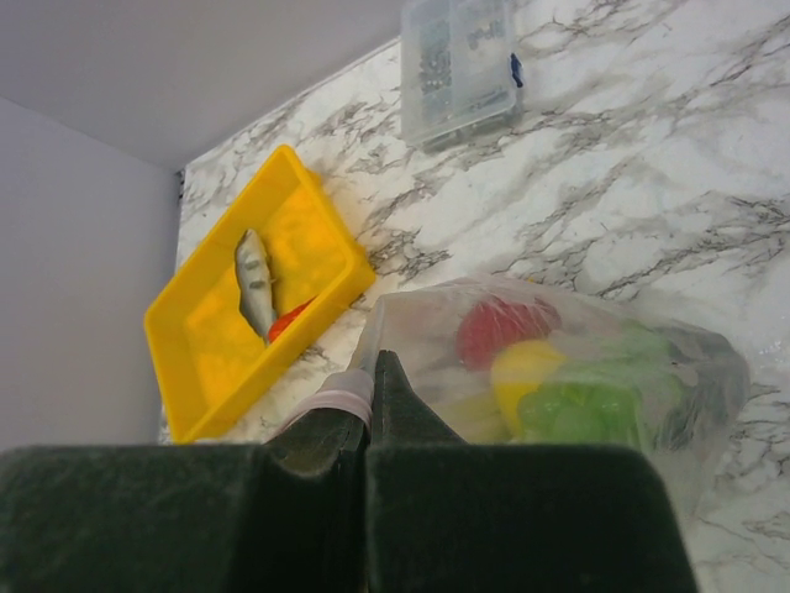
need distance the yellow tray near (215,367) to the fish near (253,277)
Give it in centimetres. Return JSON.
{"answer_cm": 16.7}

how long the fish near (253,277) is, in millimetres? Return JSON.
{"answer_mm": 155}

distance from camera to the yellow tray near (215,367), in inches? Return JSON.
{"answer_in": 28.6}

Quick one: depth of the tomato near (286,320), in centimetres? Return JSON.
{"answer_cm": 60.7}

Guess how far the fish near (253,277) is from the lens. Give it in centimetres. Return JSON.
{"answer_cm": 66.2}

